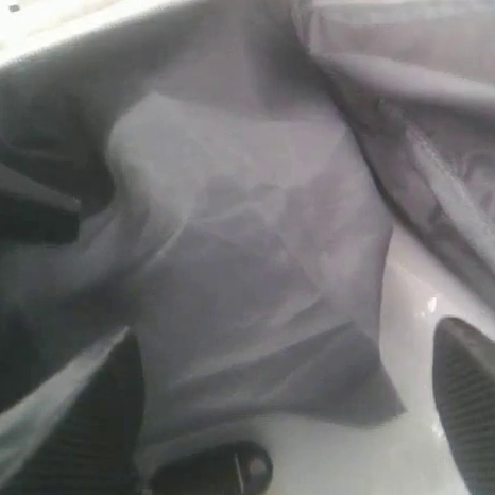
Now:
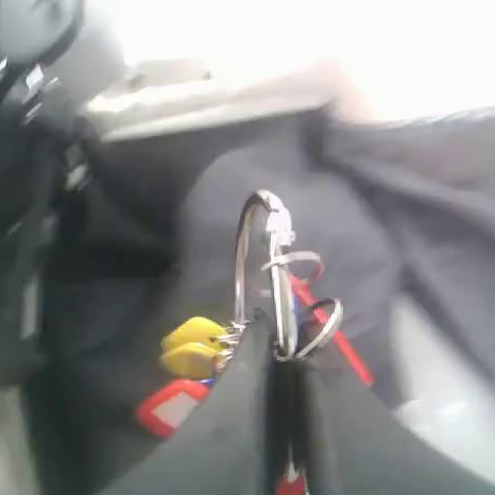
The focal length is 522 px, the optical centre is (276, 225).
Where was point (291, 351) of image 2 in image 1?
moved
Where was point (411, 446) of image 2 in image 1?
on the gripper
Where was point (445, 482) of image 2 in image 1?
on the gripper
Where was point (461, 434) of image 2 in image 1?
out of view
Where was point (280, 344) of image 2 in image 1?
moved
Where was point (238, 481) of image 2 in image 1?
on the gripper
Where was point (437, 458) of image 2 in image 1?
on the gripper
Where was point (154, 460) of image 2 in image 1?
on the gripper
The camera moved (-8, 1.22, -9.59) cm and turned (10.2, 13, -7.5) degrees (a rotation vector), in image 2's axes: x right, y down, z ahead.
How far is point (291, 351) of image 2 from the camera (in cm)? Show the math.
Match in image 1: it moved, so can't triangulate
Depth ≈ 9.9 cm
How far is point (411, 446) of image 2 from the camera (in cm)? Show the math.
Match in image 1: it moves with the camera, so can't triangulate
Depth ≈ 7.0 cm
